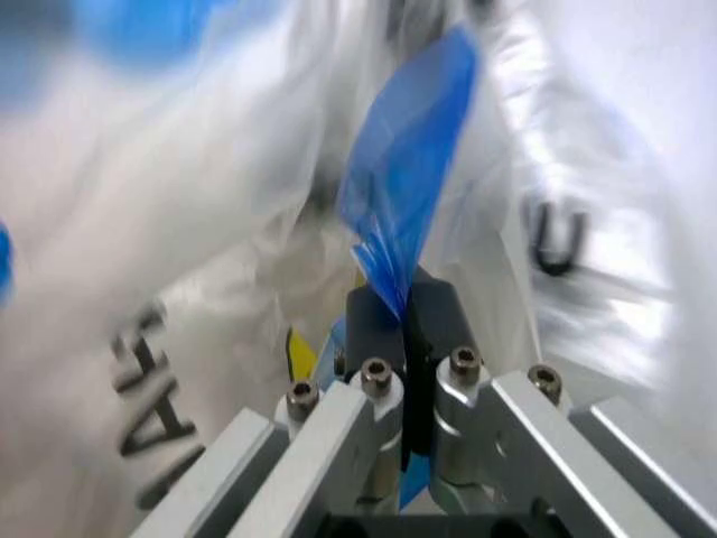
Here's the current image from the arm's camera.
**Question:** Find the real distance, not the image one, between the spot at (557, 119) and the spot at (672, 96).
1: 4.9 centimeters
2: 8.0 centimeters
**Answer:** 2: 8.0 centimeters

**Question:** Say whether the spot at (557, 119) is located less than 50 centimeters from the camera that shot this.
1: No
2: Yes
**Answer:** 2: Yes

**Question:** If I'm looking through this camera, how far away is the spot at (474, 210)?
1: 14.2 centimeters
2: 24.1 centimeters
**Answer:** 2: 24.1 centimeters

**Question:** Compute the depth of the spot at (677, 289) in camera coordinates.
1: 13.9 centimeters
2: 43.2 centimeters
3: 24.5 centimeters
4: 76.3 centimeters
**Answer:** 3: 24.5 centimeters

**Question:** What's the range from the camera to the spot at (674, 165)?
1: 38.0 centimeters
2: 99.4 centimeters
3: 61.5 centimeters
4: 23.5 centimeters
**Answer:** 4: 23.5 centimeters

